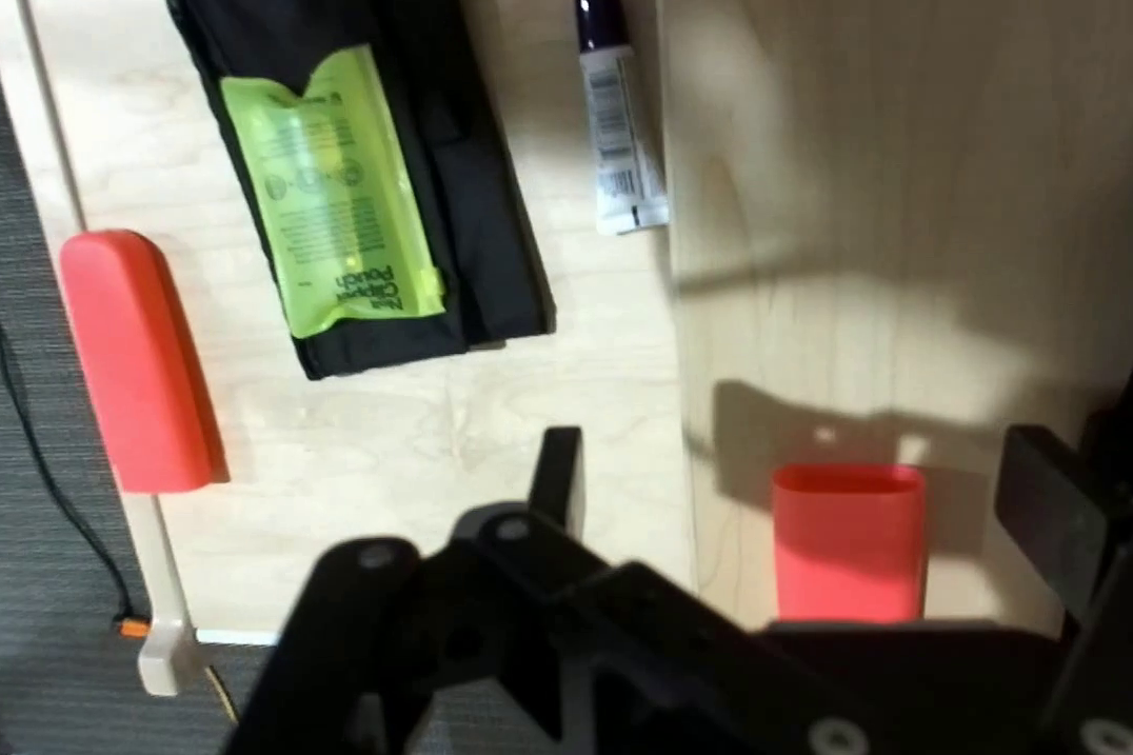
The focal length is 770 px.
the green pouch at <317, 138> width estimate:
5.6 centimetres
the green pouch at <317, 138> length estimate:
8.2 centimetres
